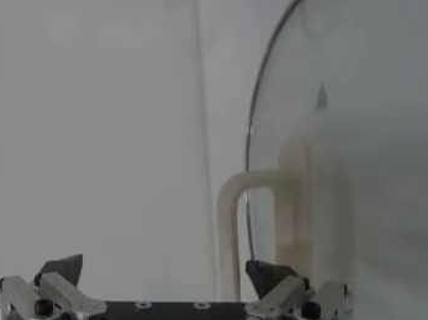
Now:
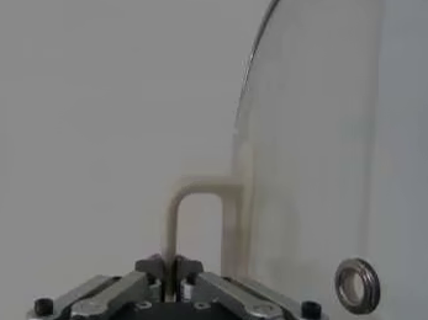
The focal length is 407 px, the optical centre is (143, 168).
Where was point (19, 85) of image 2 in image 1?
out of view
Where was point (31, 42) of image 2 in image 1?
out of view
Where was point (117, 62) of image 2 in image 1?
out of view
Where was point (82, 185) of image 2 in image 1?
out of view
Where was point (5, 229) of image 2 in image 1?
out of view
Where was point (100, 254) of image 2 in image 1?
out of view
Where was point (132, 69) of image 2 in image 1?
out of view
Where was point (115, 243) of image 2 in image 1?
out of view
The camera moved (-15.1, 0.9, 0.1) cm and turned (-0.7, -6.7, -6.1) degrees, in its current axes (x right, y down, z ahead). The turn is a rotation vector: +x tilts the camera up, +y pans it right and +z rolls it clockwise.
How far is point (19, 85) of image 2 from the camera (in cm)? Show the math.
Same point in image 1: out of view, so can't triangulate
Depth: about 47.7 cm
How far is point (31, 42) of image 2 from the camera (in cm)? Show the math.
Same point in image 1: out of view, so can't triangulate
Depth: about 47.1 cm
